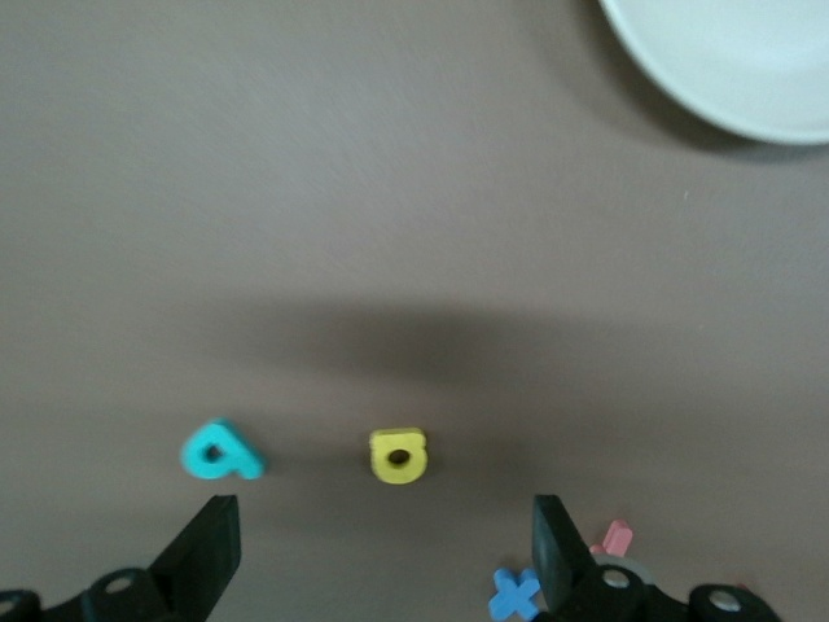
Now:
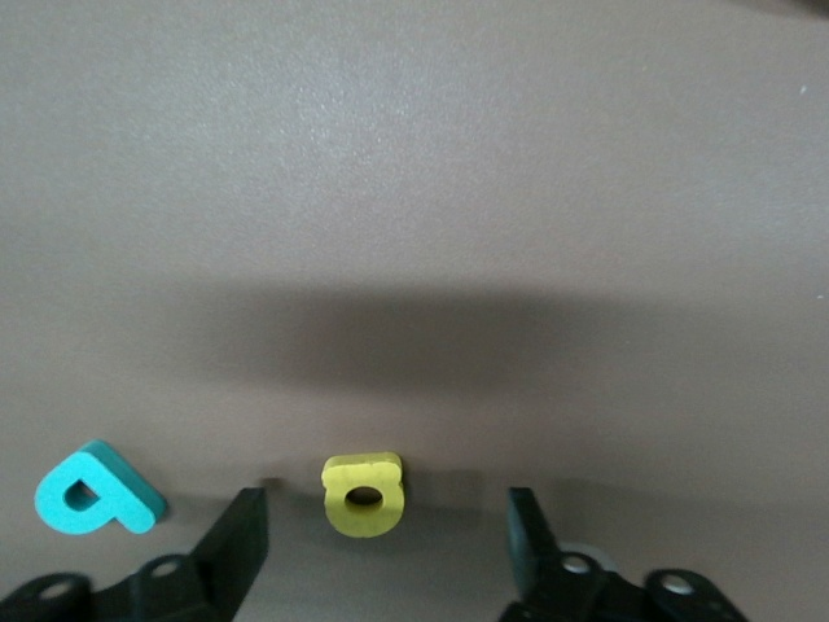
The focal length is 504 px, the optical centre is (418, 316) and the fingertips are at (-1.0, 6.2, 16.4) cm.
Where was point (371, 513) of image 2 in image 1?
[403, 468]
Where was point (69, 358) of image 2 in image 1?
[196, 354]
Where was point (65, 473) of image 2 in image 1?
[200, 438]
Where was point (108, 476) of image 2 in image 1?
[229, 440]
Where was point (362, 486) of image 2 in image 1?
[398, 449]
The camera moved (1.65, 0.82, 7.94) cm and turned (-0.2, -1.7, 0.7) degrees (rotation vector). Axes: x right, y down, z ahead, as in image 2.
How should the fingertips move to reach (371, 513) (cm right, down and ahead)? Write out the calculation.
In image 1: (403, 468)
Lens distortion: small
Corrected for the turn = (403, 468) rotated by (0.2, 1.7, -0.7) degrees = (420, 466)
Disparity in x = 420 − 371 = 49 px
Pixels from centre = 420 − 418 = 2 px
Depth = (focal length × move right − pixels from centre × move ahead) ÷ disparity = (504 × 1.65 − 2 × 7.94) ÷ 49 = (831.6 − 15.88) ÷ 49 = 815.72 ÷ 49 = 16.6 cm
Right of the camera = (x − centre x) × depth ÷ focal length = (371 − 418) × 16.6 ÷ 504 = -1.5 cm
Down from the camera = (y − centre y) × depth ÷ focal length = (513 − 316) × 16.6 ÷ 504 = 6.5 cm
Offset = (right, down, depth) − fingertips = (-1.5, 6.5, 16.6) − (-1.0, 6.2, 16.4) = (-0.5, 0.3, 0.2) cm
Between the fingers? yes
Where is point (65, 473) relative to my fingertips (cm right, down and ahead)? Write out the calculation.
In image 1: (200, 438)
Lens distortion: small
Corrected for the turn = (200, 438) rotated by (0.2, 1.7, -0.7) degrees = (219, 437)
Disparity in x = 219 − 65 = 154 px
Pixels from centre = 219 − 418 = -199 px
Depth = (focal length × move right − pixels from centre × move ahead) ÷ disparity = (504 × 1.65 − (-199) × 7.94) ÷ 154 = (831.6 − (-1580.06)) ÷ 154 = 2411.66 ÷ 154 = 15.7 cm
Right of the camera ≈ -11.2 cm
Down from the camera ≈ 4.9 cm
Offset = (right, down, depth) − fingertips = (-11.2, 4.9, 15.7) − (-1.0, 6.2, 16.4) = (-10.2, -1.3, -0.7) cm
Between the fingers? no
